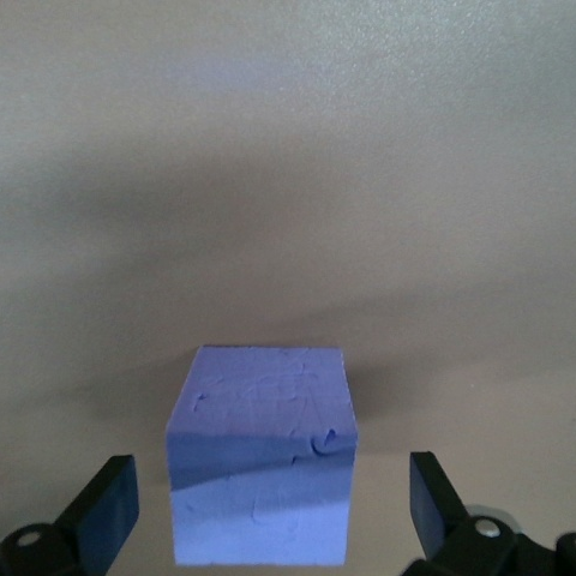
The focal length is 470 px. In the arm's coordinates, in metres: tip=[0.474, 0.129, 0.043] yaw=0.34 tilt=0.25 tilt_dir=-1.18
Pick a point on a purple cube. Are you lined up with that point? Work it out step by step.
Purple cube: pixel (261, 454)
Where the gripper would land: (274, 458)
Gap right in the picture ≈ -0.003 m
Gap up in the picture ≈ 0.016 m
Picture right, in the arm's axes = (cos(yaw), sin(yaw)) = (cos(0.34), sin(0.34)) = (0.943, 0.333)
Picture up, in the arm's axes = (-sin(yaw), cos(yaw)) = (-0.333, 0.943)
Move = gap right * picture right + gap up * picture up = -0.003 * (0.943, 0.333) + 0.016 * (-0.333, 0.943) = (-0.008, 0.014) m
Target = tip + move = (0.474, 0.129) + (-0.008, 0.014) = (0.466, 0.143) m
Length of the move = sqrt((-0.008)^2 + 0.014^2) = 0.016 m
Lined up (within 0.02 m)? 0.016 < 0.02, so yes
